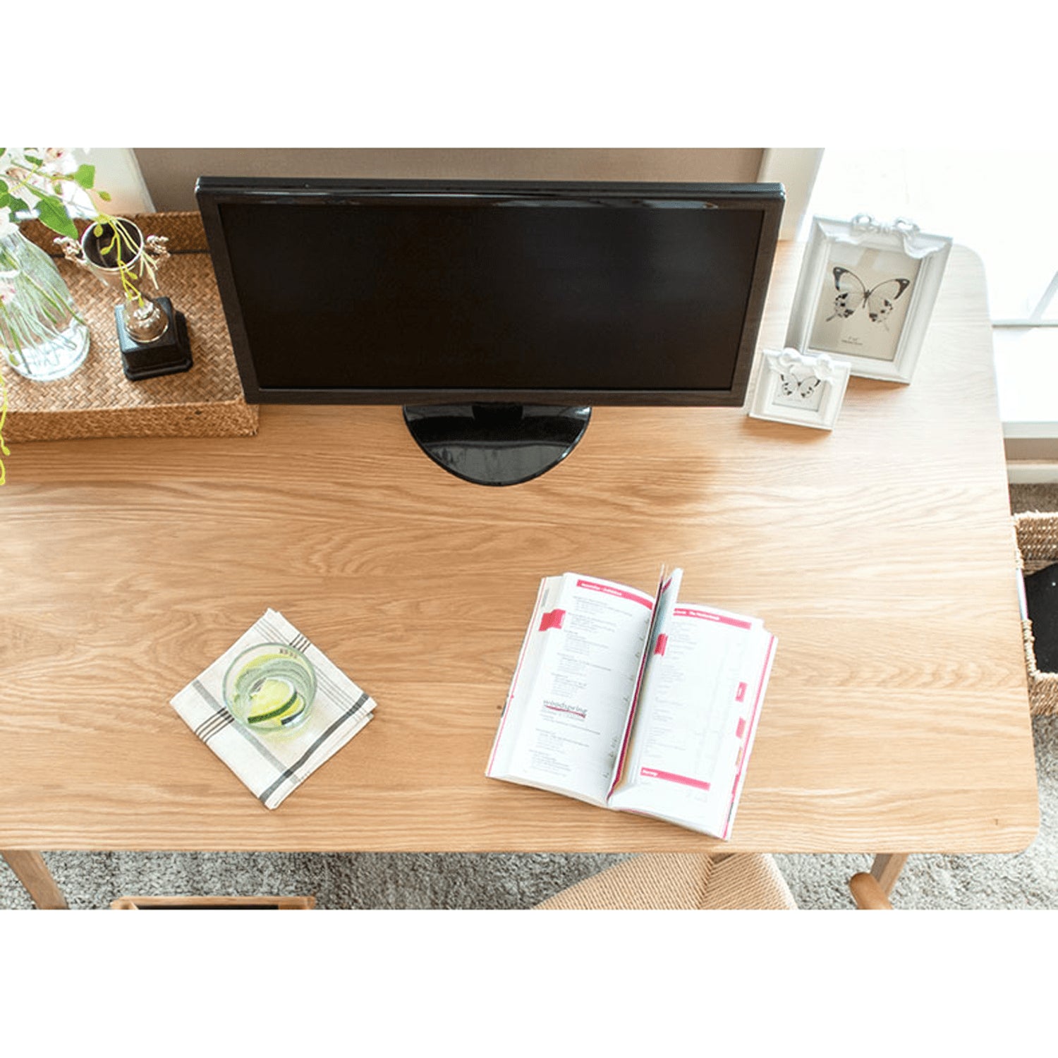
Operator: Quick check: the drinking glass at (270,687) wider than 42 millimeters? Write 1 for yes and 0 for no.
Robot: 1
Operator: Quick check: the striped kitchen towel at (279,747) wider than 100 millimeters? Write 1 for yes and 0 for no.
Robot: 1
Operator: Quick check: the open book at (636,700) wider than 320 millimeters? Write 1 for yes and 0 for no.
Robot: 0
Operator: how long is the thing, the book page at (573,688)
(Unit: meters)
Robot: 0.212 meters
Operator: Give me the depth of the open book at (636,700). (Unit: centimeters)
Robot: 161.1 centimeters
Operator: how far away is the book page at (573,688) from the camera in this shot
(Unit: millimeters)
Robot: 1632 millimeters
